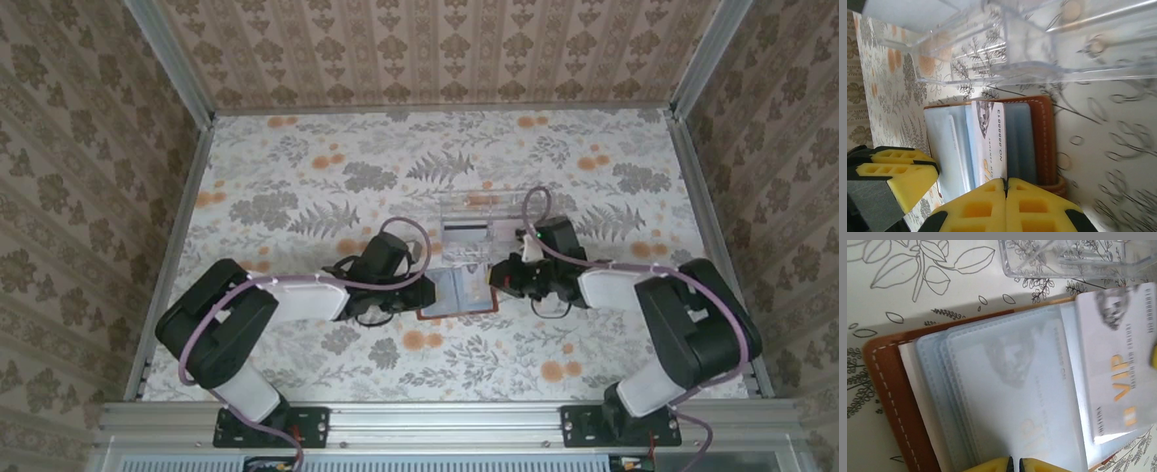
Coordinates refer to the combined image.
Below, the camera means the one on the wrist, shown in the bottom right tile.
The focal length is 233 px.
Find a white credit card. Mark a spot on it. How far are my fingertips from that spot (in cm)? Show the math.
Where the fingertips would meet: pixel (1016, 468), depth ≈ 9.4 cm
White credit card: pixel (1123, 371), depth ≈ 13.3 cm
Forward = object depth − fingertip depth = 13.3 − 9.4 = 3.9 cm
Right of the fingertips ≈ 6.3 cm
Down from the fingertips ≈ -4.1 cm
Straight-line distance = √(forward² + right² + down²) = √(3.9² + 6.3² + (-4.1)²) = 8.5 cm
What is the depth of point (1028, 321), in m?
0.093
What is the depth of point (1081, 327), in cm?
11.7
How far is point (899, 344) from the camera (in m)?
0.073
